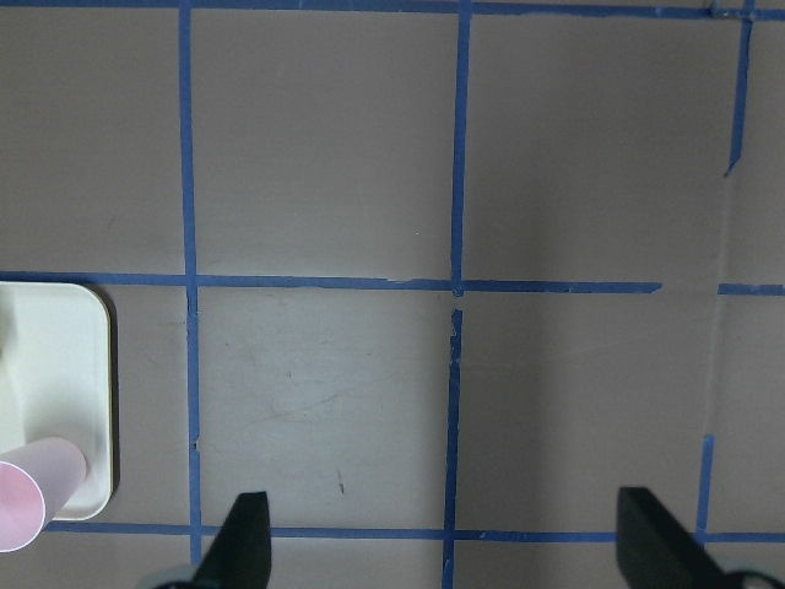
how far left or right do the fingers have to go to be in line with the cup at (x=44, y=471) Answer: left 30.4 centimeters
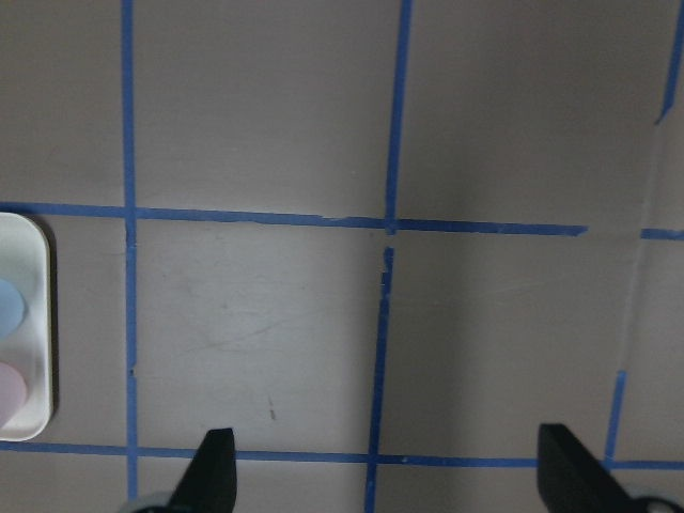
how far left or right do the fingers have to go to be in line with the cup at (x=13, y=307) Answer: left 32.2 centimeters
